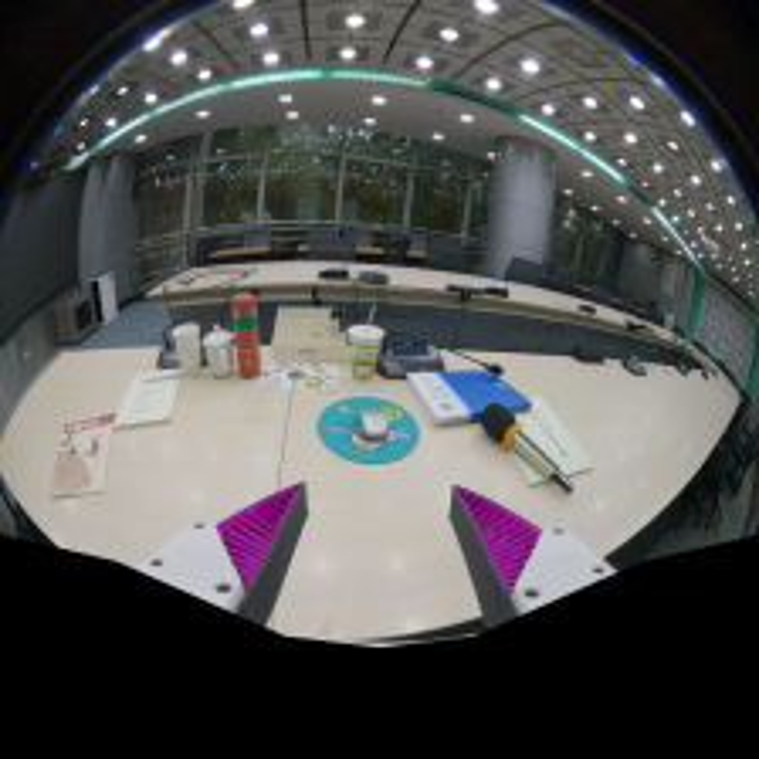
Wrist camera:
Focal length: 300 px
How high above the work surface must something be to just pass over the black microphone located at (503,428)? 6.9 centimeters
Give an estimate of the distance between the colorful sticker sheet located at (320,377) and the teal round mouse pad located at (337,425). 20.6 centimeters
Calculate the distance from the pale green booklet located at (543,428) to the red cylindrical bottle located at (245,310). 80.2 centimeters
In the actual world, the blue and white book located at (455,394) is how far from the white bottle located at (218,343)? 62.2 centimeters
